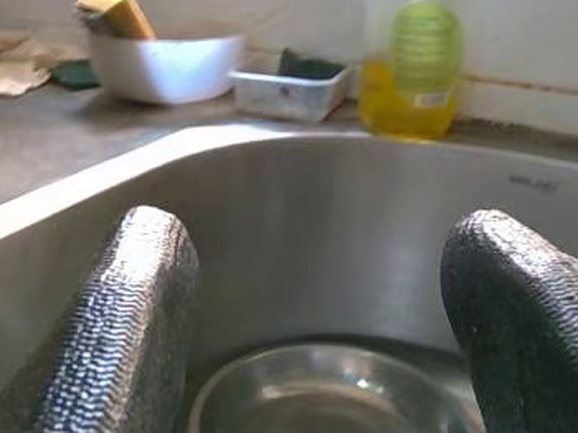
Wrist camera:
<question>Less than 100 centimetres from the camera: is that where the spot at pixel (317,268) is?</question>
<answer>Yes.</answer>
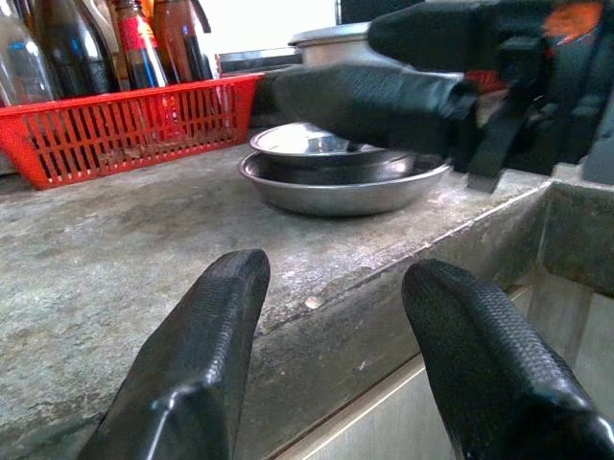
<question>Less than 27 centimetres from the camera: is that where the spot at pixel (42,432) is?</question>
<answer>Yes.</answer>
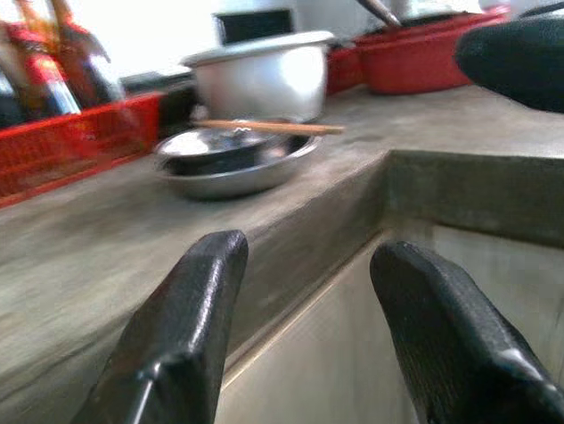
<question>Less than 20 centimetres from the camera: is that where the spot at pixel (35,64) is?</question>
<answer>No.</answer>
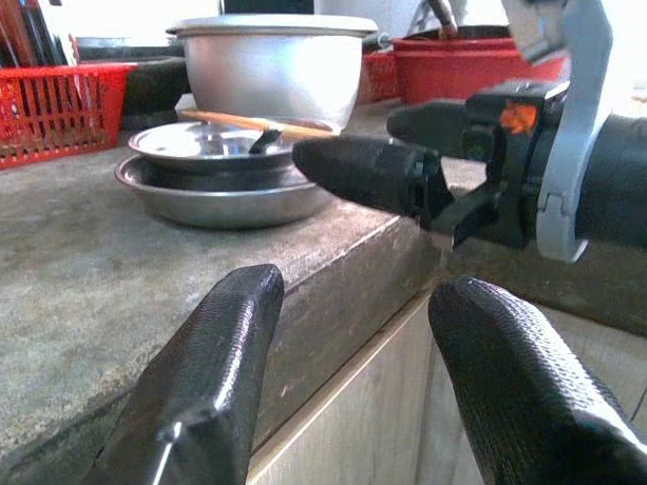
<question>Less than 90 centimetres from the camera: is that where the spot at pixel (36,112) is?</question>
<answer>Yes.</answer>
